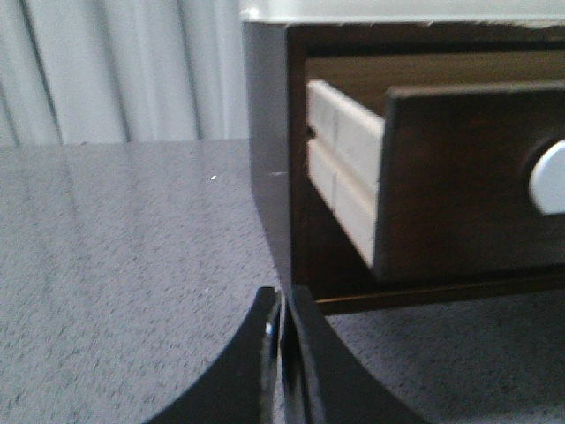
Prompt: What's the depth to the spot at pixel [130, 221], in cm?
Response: about 47.9cm

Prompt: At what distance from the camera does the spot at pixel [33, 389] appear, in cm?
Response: about 26.9cm

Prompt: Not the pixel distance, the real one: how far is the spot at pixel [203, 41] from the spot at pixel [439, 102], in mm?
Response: about 627mm

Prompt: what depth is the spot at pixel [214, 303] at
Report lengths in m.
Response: about 0.345m

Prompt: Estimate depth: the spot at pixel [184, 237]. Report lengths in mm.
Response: about 445mm

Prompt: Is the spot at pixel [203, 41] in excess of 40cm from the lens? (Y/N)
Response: Y

